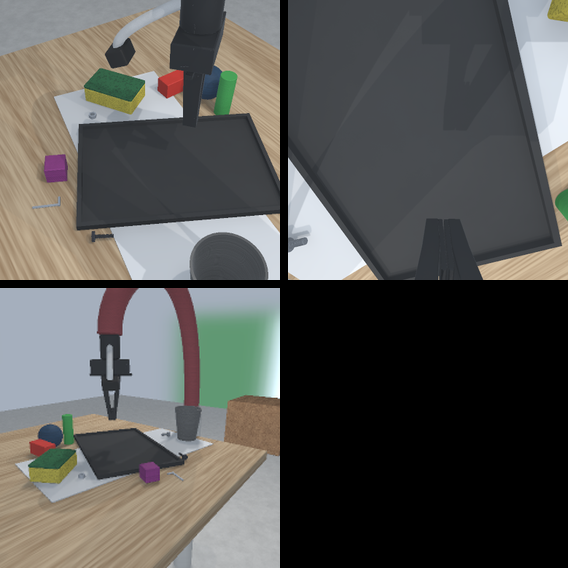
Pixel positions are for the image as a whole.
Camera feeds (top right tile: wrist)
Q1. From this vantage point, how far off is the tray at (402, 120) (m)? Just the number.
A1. 0.180

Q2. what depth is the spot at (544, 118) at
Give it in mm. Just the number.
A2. 181

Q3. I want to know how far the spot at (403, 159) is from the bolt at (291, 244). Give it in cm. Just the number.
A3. 16.6

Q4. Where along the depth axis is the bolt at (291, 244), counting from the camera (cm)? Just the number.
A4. 22.9

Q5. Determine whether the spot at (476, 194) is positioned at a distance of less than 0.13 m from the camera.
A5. No

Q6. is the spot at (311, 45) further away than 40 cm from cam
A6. No

